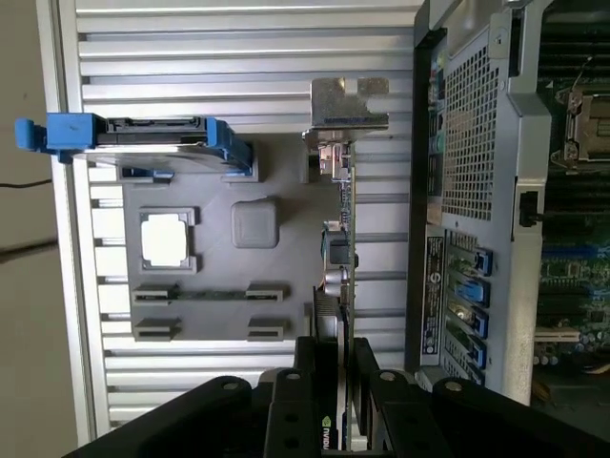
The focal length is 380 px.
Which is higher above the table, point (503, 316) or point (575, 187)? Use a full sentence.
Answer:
Of point (503, 316) and point (575, 187), point (503, 316) is higher.
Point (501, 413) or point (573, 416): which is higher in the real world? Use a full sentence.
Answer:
Of point (501, 413) and point (573, 416), point (501, 413) is higher.
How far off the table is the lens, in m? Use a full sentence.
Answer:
The camera is 0.374 m above the table.
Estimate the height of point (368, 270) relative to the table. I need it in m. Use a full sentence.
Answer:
Point (368, 270) is 0.000 m above the table.
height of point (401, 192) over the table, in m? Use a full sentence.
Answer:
Measured up from the table, point (401, 192) is at 0.000 m.
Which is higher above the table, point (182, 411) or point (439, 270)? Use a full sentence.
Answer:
The one that's higher is point (182, 411).
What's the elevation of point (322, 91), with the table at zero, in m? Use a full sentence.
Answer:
Measured up from the table, point (322, 91) is at 0.222 m.
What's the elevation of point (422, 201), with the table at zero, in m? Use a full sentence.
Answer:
Point (422, 201) is 0.019 m above the table.
